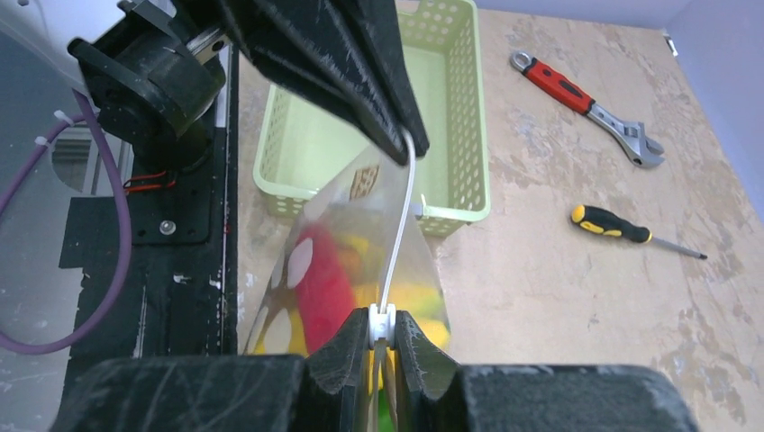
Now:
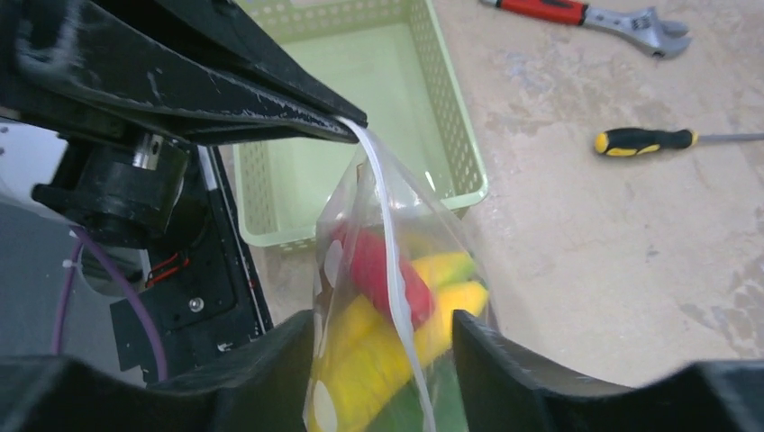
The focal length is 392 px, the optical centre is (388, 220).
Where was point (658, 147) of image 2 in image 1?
[620, 233]
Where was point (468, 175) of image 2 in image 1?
[469, 197]
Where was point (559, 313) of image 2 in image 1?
[505, 347]
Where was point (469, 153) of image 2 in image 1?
[478, 178]
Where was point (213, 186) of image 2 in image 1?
[221, 125]
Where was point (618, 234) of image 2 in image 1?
[571, 295]
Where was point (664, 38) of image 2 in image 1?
[645, 150]
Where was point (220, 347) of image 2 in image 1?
[176, 278]
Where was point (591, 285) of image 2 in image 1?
[538, 332]
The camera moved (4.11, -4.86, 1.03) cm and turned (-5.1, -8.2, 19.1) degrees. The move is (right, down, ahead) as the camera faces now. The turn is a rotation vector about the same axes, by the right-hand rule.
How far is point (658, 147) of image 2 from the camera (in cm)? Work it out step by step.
Match in image 1: (620, 233)
Lens distortion: small
With the camera's turn undone = (620, 233) rotated by (5.1, 8.2, -19.1) degrees = (689, 103)
Parallax in y = 103 - 147 = -44 px
Pixels from centre = 103 - 220 = -117 px
Depth = (focal length * move down - pixels from centre * move ahead) / parallax = (392 * (-4.86) - (-117) * 1.03) / (-44) = (-1905.12 - (-120.51)) / (-44) = -1784.61 / (-44) = 40.6 cm
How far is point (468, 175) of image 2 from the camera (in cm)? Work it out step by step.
Match in image 1: (469, 197)
Lens distortion: small
With the camera's turn undone = (469, 197) rotated by (5.1, 8.2, -19.1) degrees = (511, 124)
Parallax in y = 124 - 175 = -51 px
Pixels from centre = 124 - 220 = -96 px
Depth = (focal length * move down - pixels from centre * move ahead) / parallax = (392 * (-4.86) - (-96) * 1.03) / (-51) = (-1905.12 - (-98.88)) / (-51) = -1806.24 / (-51) = 35.4 cm
